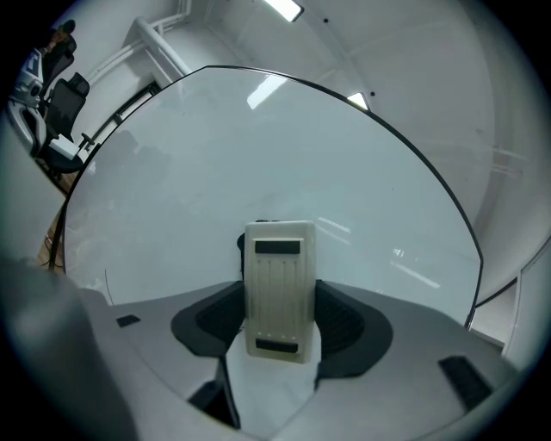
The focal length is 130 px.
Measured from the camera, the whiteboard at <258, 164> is 147 mm away.
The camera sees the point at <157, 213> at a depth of 128 mm.
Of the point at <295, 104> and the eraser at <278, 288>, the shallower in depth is the eraser at <278, 288>.
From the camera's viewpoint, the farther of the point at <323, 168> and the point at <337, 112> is the point at <337, 112>.
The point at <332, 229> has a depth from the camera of 125 mm.
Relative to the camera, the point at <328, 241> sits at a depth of 122 mm.
